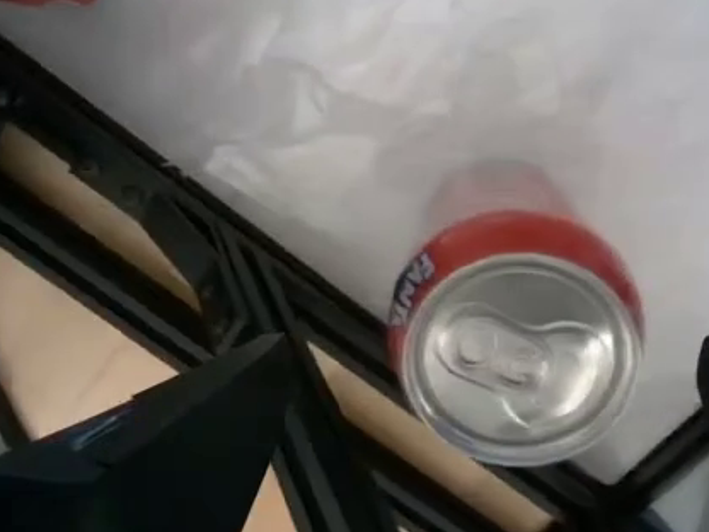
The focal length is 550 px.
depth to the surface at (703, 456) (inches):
9.3
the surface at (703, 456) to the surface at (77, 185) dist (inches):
12.4
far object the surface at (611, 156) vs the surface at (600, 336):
surface at (611, 156)
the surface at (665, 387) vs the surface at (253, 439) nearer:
surface at (253, 439)
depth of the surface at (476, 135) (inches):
9.4
